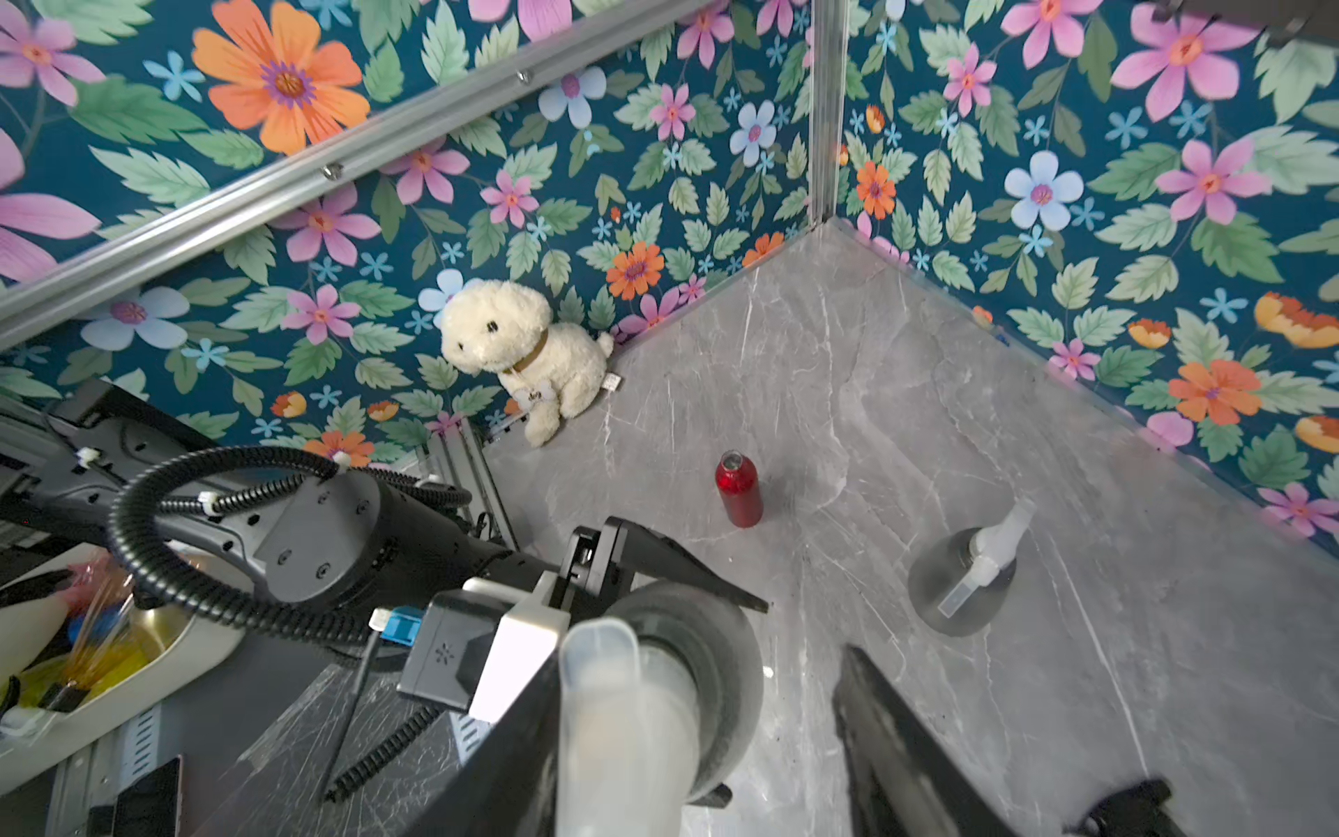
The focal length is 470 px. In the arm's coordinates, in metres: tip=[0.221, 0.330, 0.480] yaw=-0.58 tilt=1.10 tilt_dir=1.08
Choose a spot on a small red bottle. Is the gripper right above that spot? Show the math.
Small red bottle: pixel (736, 475)
Where the gripper would land: (773, 758)
Gap right in the image ≈ -0.013 m
Gap up in the image ≈ 0.231 m
Image right, in the arm's axes = (cos(yaw), sin(yaw)) = (cos(-0.58), sin(-0.58)) = (0.836, -0.548)
Image up, in the arm's axes = (-sin(yaw), cos(yaw)) = (0.548, 0.836)
Move = gap right * image right + gap up * image up = -0.013 * (0.836, -0.548) + 0.231 * (0.548, 0.836) = (0.116, 0.200) m
Target = tip + move = (0.221, 0.330) + (0.116, 0.200) = (0.337, 0.530) m
Length of the move = sqrt(0.116^2 + 0.200^2) = 0.231 m
Lined up (within 0.02 m)? 0.231 >= 0.02, so no
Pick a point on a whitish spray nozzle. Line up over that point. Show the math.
Whitish spray nozzle: pixel (997, 538)
Where the gripper would land: (773, 758)
Gap right in the image ≈ 0.188 m
Gap up in the image ≈ 0.125 m
Image right, in the arm's axes = (cos(yaw), sin(yaw)) = (cos(-0.58), sin(-0.58)) = (0.836, -0.548)
Image up, in the arm's axes = (-sin(yaw), cos(yaw)) = (0.548, 0.836)
Move = gap right * image right + gap up * image up = 0.188 * (0.836, -0.548) + 0.125 * (0.548, 0.836) = (0.226, 0.001) m
Target = tip + move = (0.221, 0.330) + (0.226, 0.001) = (0.447, 0.331) m
Length of the move = sqrt(0.226^2 + 0.001^2) = 0.226 m
Lined up already (within 0.02 m)? 0.226 >= 0.02, so no
